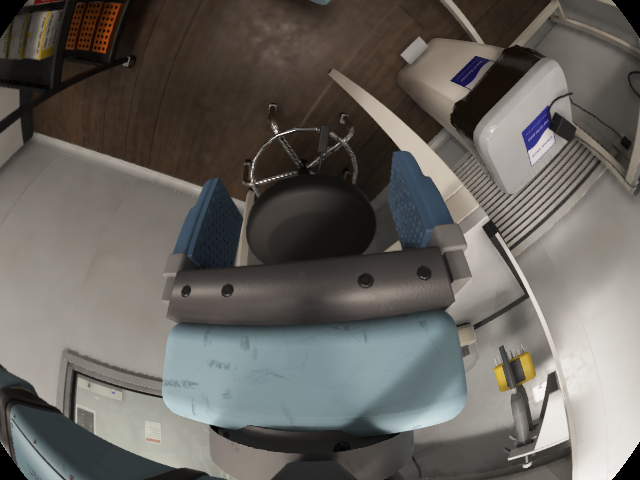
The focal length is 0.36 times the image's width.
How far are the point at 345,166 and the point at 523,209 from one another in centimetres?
80.2

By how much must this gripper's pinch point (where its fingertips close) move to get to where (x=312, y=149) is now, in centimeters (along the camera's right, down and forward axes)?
(-2.7, -37.4, 83.6)

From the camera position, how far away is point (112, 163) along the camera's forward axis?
76.2 centimetres

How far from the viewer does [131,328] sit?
1.719ft

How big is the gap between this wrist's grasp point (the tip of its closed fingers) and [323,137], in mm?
458

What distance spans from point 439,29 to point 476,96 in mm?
540

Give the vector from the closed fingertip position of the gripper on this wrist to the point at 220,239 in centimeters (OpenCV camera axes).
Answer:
(-4.6, 3.0, -1.4)

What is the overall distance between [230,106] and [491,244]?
94.0 centimetres

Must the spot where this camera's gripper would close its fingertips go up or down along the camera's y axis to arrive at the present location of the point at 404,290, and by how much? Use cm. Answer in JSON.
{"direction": "down", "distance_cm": 4.5}

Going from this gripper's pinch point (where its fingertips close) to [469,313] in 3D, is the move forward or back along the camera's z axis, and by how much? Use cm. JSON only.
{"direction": "forward", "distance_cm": 30.0}

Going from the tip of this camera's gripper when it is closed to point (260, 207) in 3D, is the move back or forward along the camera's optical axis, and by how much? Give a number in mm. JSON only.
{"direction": "forward", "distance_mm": 375}

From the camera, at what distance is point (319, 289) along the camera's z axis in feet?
0.210

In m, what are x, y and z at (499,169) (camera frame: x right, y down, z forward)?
(0.444, -0.175, 0.423)

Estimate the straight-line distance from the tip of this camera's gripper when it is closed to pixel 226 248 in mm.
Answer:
57

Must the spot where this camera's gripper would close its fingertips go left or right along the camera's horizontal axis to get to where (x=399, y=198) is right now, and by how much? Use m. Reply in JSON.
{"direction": "right", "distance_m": 0.047}

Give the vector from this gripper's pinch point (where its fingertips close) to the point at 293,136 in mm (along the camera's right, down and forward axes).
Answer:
(-106, -412, 775)

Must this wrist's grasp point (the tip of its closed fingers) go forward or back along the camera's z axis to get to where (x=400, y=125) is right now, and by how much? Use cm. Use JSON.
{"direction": "forward", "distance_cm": 16.4}

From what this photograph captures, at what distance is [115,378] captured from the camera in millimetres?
391

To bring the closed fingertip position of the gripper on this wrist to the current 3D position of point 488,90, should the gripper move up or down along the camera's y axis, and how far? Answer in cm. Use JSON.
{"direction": "up", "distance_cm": 31.9}

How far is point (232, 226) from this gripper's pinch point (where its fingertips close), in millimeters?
51
